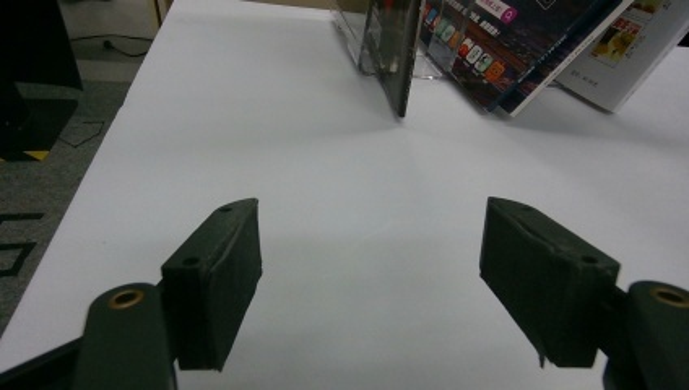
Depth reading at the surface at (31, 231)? 88.7 cm
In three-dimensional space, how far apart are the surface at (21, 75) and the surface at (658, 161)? 153.6 cm
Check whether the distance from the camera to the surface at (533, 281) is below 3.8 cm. no
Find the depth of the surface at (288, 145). 20.6 cm
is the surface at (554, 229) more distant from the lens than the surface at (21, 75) no
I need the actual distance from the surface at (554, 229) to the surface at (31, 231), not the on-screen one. 116.9 cm
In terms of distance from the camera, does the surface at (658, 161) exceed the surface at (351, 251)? yes
